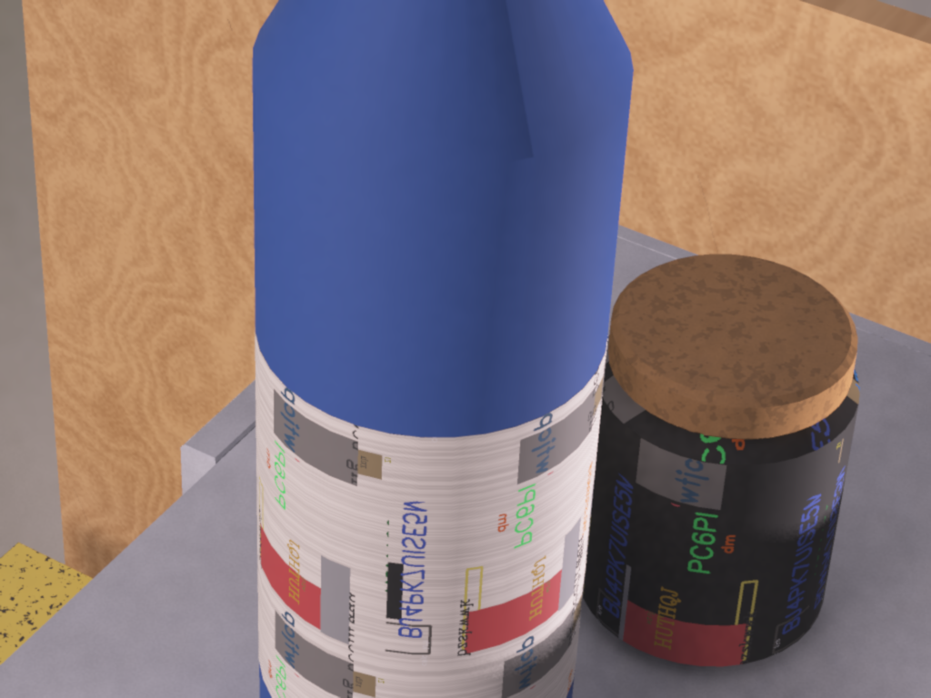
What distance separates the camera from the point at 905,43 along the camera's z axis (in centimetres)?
109.8

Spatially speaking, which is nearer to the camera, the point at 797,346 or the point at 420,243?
the point at 420,243

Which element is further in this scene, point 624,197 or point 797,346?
point 624,197

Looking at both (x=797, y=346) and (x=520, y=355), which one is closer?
(x=520, y=355)

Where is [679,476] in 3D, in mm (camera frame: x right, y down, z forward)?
(60, 36, 715)

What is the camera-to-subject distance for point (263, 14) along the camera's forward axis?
4.239ft

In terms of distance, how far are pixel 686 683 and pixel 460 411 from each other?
193 millimetres

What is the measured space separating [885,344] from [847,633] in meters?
0.147

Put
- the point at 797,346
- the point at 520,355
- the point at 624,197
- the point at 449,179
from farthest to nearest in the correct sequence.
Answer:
the point at 624,197 > the point at 797,346 > the point at 520,355 > the point at 449,179

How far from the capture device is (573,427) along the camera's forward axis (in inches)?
24.62

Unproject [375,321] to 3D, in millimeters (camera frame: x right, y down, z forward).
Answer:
(-21, -6, 585)

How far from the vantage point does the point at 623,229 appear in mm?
938

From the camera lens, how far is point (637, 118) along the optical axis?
3.932 feet

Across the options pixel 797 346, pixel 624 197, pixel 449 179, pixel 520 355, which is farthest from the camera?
pixel 624 197

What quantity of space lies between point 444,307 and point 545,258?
0.084ft

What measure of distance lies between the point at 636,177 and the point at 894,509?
419mm

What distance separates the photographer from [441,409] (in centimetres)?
59.9

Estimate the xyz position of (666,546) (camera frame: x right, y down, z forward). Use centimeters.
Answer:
(5.8, 5.7, 73.2)

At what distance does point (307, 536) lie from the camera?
0.639m

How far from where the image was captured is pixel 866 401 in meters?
0.867

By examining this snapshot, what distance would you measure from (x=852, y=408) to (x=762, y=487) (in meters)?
0.037

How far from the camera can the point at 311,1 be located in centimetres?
56.6

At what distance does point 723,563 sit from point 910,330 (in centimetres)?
47.2
